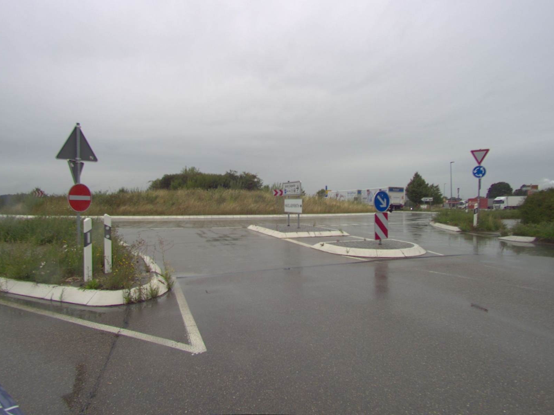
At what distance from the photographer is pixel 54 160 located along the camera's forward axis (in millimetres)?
6801

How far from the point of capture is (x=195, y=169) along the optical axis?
175 ft

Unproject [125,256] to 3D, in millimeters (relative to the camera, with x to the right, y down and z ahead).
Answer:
(-3197, 998, 7103)

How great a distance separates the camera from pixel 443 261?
27.2 ft

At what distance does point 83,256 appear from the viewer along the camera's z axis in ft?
19.3

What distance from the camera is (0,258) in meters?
6.59

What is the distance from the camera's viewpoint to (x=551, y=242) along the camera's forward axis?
1205 cm

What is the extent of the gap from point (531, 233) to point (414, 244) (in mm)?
6214

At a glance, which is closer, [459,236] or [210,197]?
[459,236]

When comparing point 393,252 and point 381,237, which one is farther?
point 381,237

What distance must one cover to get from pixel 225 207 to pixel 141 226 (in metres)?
6.53

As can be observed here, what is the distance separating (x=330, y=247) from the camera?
9870 millimetres

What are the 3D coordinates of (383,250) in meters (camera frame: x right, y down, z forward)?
(2.74, 1.08, 9.17)

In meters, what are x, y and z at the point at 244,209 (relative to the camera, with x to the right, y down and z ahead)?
(-2.56, 0.17, 26.57)

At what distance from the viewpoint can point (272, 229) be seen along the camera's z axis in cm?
1472

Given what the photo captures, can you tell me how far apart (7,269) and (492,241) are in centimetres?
1851

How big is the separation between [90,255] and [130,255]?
38.3 inches

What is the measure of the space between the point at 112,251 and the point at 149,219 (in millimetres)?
18067

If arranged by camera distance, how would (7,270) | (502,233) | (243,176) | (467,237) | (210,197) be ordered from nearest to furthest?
(7,270) → (502,233) → (467,237) → (210,197) → (243,176)

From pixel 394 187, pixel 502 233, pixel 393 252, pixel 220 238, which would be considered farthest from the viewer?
pixel 394 187

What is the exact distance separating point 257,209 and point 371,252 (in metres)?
18.4

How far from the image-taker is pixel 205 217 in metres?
23.8
